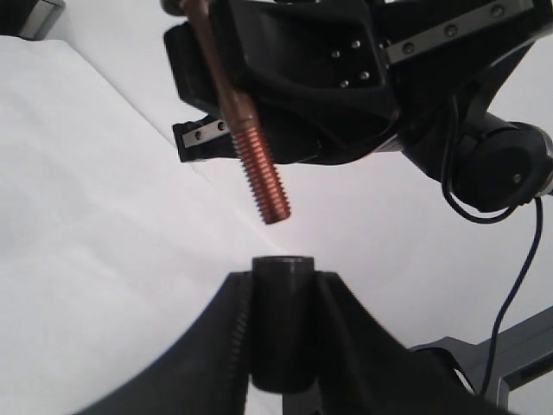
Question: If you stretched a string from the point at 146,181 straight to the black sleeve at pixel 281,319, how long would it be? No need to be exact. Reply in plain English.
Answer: It comes to 55 cm.

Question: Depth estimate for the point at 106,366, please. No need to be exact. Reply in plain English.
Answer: The point at 106,366 sits about 34 cm away.

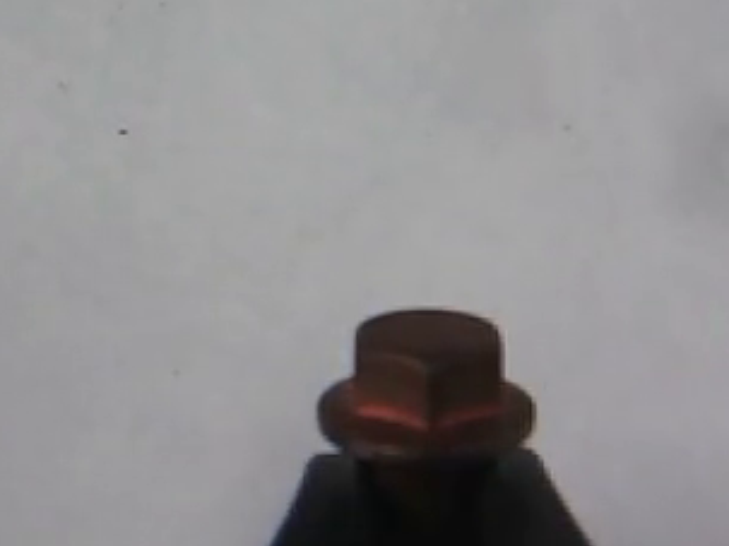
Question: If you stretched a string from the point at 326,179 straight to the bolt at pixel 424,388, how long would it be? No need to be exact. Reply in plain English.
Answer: It comes to 16 cm.

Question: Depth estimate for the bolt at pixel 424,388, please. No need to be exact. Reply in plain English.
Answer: The bolt at pixel 424,388 sits about 10 cm away.

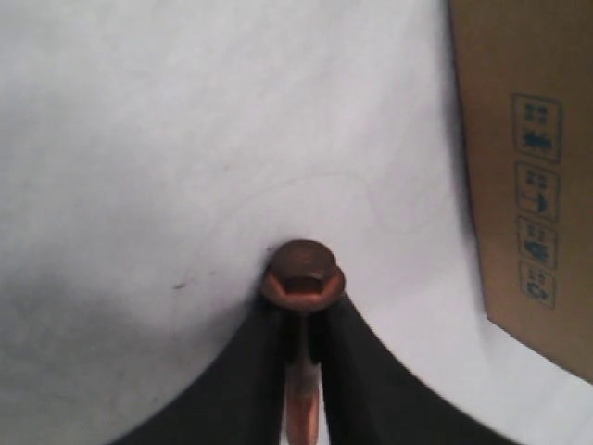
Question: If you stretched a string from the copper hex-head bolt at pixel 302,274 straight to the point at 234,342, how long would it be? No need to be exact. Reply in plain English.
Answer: It comes to 2 cm.

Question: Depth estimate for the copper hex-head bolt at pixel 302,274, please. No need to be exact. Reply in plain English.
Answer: The copper hex-head bolt at pixel 302,274 sits about 10 cm away.

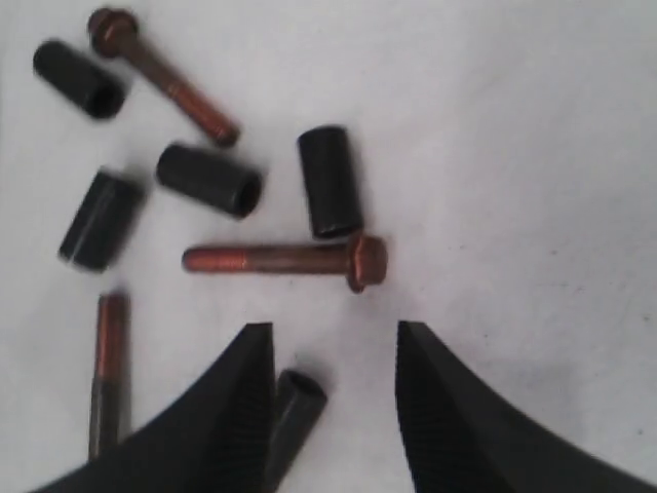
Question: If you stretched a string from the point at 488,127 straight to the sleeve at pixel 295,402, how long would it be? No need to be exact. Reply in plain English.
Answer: It comes to 11 cm.

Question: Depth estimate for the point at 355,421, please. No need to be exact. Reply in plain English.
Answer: The point at 355,421 sits about 17 cm away.

